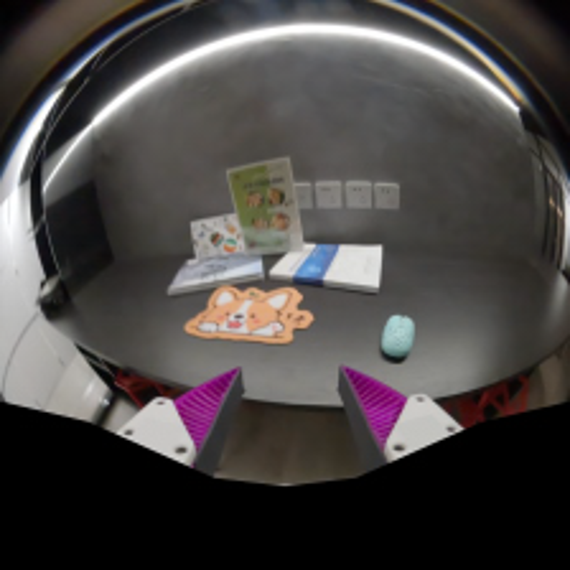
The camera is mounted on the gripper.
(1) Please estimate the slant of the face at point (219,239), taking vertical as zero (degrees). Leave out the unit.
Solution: 16
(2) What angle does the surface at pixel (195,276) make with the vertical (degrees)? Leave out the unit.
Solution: 87
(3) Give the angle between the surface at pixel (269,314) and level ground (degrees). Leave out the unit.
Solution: 2
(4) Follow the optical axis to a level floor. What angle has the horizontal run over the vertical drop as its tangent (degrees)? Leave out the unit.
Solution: 59
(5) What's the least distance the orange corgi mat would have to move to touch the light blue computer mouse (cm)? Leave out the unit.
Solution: 15.1
